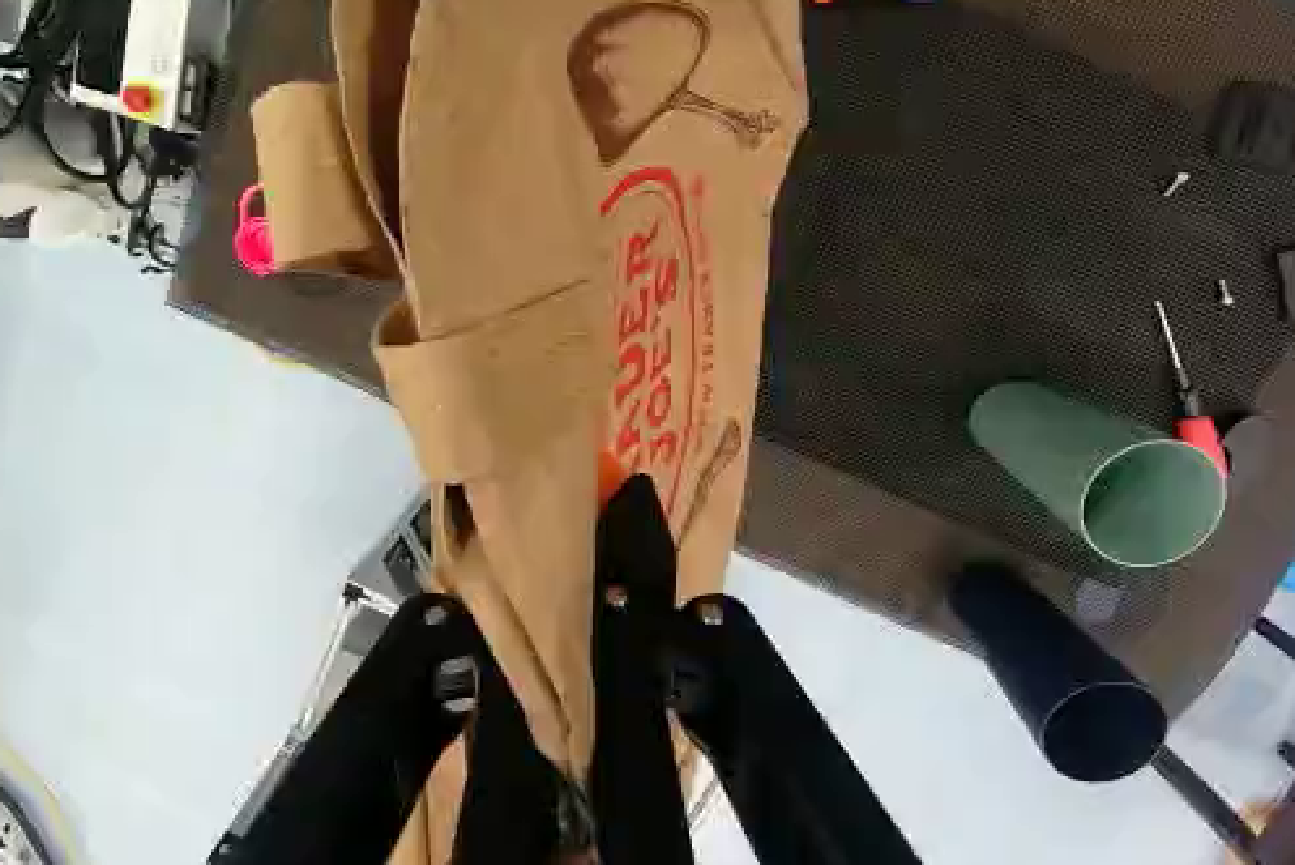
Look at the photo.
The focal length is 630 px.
With the gripper camera view in mind, would the tapered green plastic cup be narrower than 10 cm?
Answer: Yes
If the screwdriver at 1199,424 marks the destination, how far should the tapered green plastic cup at 1139,492 travel left/right, up/down and forward/back as the camera sees it? Roughly is fine.
Answer: Right 13 cm, up 4 cm, forward 8 cm
